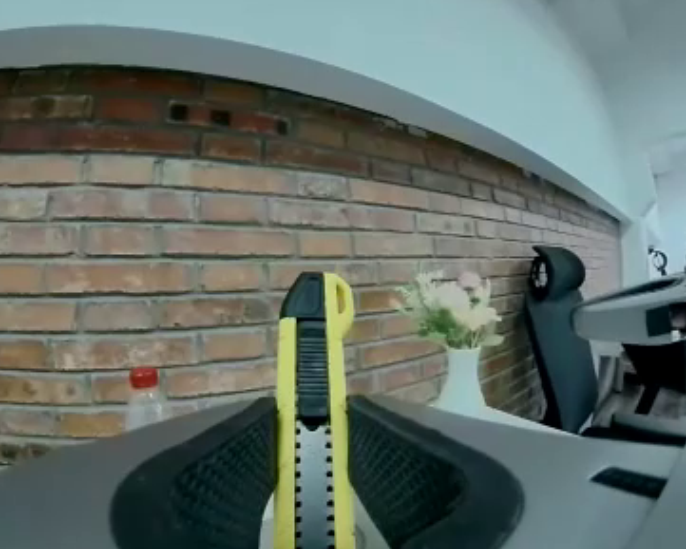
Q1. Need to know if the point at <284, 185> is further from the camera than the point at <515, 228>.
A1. nope

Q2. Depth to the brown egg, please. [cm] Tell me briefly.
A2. I can't see the brown egg here.

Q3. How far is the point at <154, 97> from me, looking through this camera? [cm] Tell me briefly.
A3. Roughly 37.6 cm.

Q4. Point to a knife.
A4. <314, 479>

